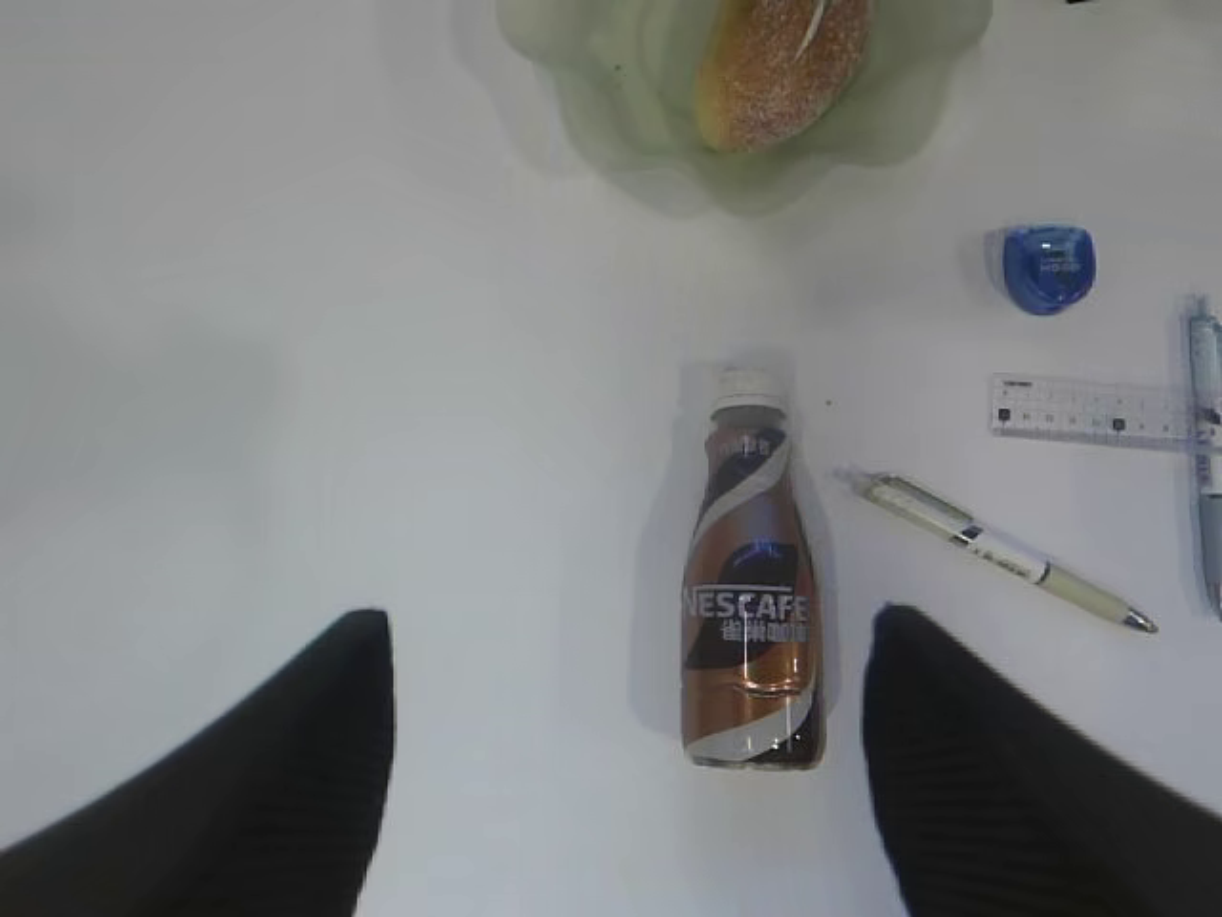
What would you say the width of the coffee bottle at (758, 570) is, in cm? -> 5.3 cm
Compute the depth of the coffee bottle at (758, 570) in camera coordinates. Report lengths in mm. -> 374 mm
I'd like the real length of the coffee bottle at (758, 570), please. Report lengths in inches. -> 6.4 in
